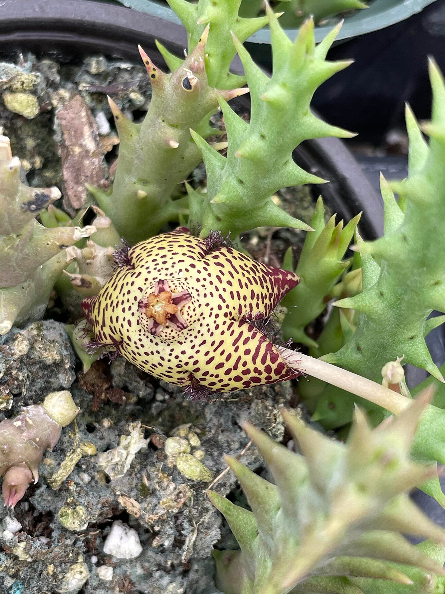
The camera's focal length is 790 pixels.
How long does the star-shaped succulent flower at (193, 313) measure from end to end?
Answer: 1.6 in
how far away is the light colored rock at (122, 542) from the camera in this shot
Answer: 6.6 in
